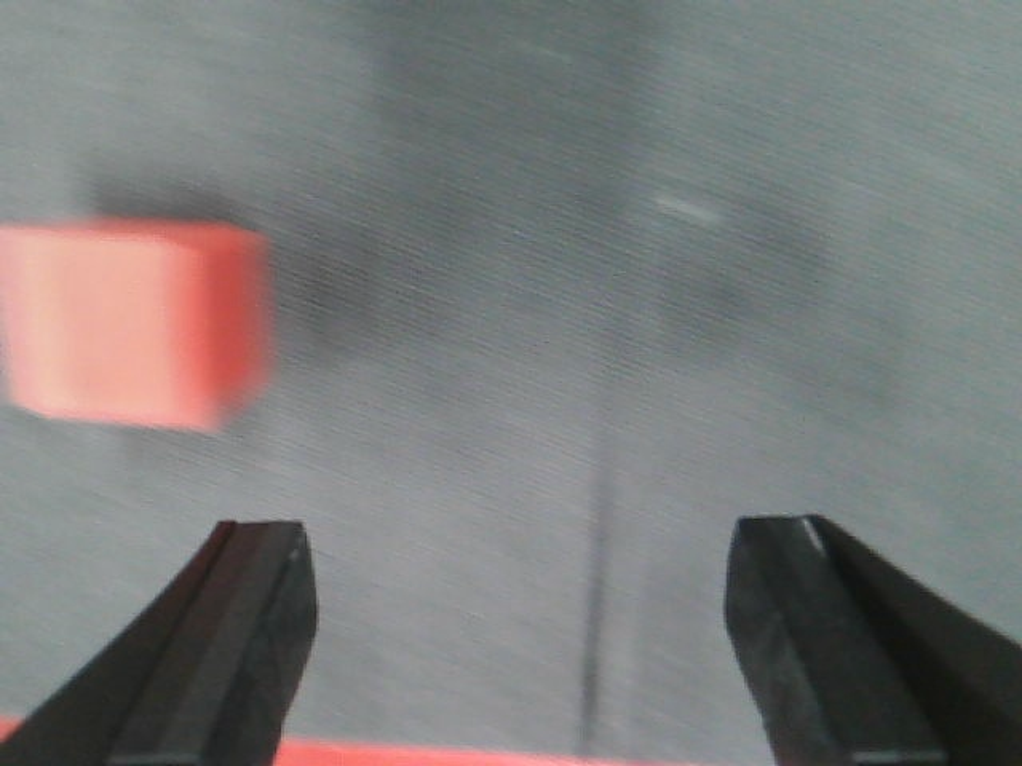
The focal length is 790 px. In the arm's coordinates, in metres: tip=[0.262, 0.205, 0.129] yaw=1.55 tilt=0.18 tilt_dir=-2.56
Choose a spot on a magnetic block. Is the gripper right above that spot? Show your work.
Magnetic block: pixel (136, 319)
Where the gripper would land: (534, 429)
Offset right in the image ≈ -0.078 m
Offset up in the image ≈ 0.026 m
Image right, in the arm's axes = (cos(yaw), sin(yaw)) = (cos(1.55), sin(1.55)) = (0.021, 1.000)
Image up, in the arm's axes = (-sin(yaw), cos(yaw)) = (-1.000, 0.021)
Move = offset right × image right + offset up × image up = -0.078 × (0.021, 1.000) + 0.026 × (-1.000, 0.021) = (-0.028, -0.077) m
Goal = tip + move = (0.262, 0.205) + (-0.028, -0.077) = (0.234, 0.128) m
Distance to move = √((-0.028)² + (-0.077)²) = 0.082 m
Lined up (within 0.02 m)? 0.082 ≥ 0.02, so no
